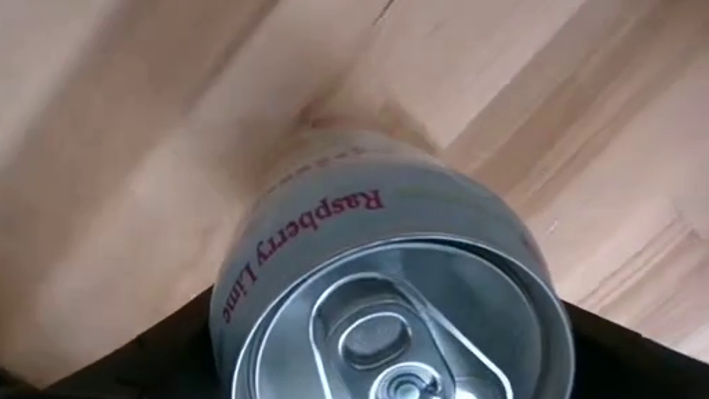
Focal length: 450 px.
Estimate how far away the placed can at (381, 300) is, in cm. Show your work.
Physical size ≈ 6.2 cm
Endpoints: (211, 301), (557, 299)
Apparent size = sqrt((557 - 211)^2 + (301 - 299)^2) = 346 px
Depth = focal length * physical size / apparent size = 450 * 6.2 / 346 = 8.1 cm
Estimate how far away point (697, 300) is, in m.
0.223
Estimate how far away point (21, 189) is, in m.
0.176
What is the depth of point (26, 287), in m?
0.187
